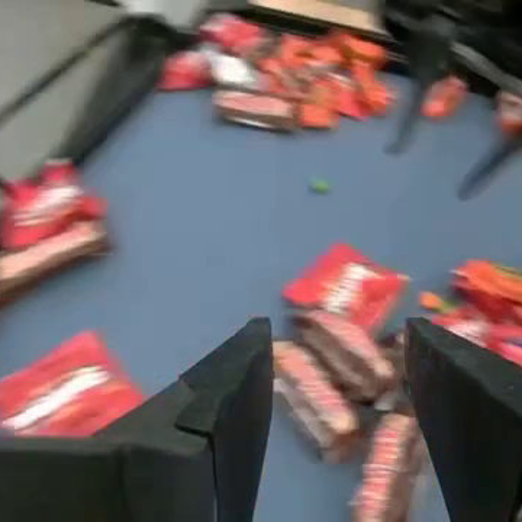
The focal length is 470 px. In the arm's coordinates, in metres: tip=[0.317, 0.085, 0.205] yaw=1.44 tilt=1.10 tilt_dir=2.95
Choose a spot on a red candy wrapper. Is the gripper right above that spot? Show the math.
Red candy wrapper: at (63, 398)
Where the gripper would land: below the image
Gap right in the image ≈ -0.139 m
Gap up in the image ≈ 0.080 m
Image right, in the arm's axes = (cos(yaw), sin(yaw)) = (cos(1.44), sin(1.44)) = (0.130, 0.991)
Image up, in the arm's axes = (-sin(yaw), cos(yaw)) = (-0.991, 0.130)
Move = gap right * image right + gap up * image up = -0.139 * (0.130, 0.991) + 0.080 * (-0.991, 0.130) = (-0.097, -0.127) m
Goal = tip + move = (0.317, 0.085) + (-0.097, -0.127) = (0.220, -0.042) m
Length of the move = sqrt((-0.097)^2 + (-0.127)^2) = 0.160 m
Lined up (within 0.02 m)? 0.160 >= 0.02, so no
